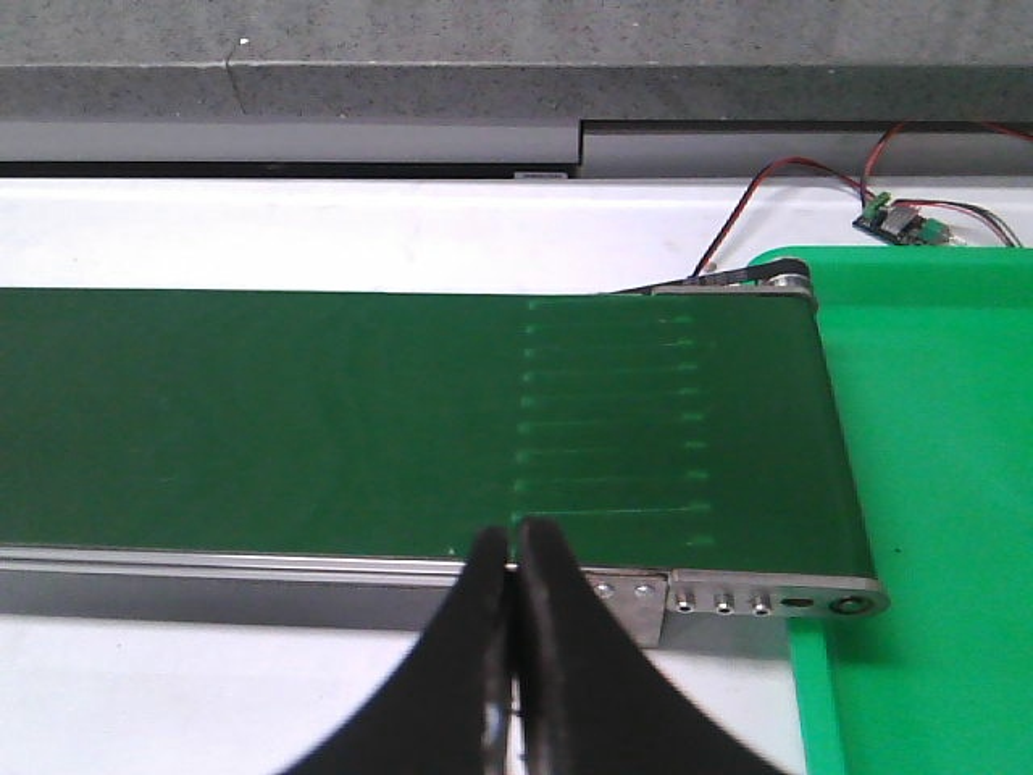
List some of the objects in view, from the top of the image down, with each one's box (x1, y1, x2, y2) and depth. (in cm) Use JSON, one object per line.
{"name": "small green circuit board", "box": [854, 192, 952, 245], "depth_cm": 50.9}
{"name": "green mat", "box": [759, 247, 1033, 775], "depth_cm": 44.8}
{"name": "dark green panel", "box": [0, 289, 872, 575], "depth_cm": 34.4}

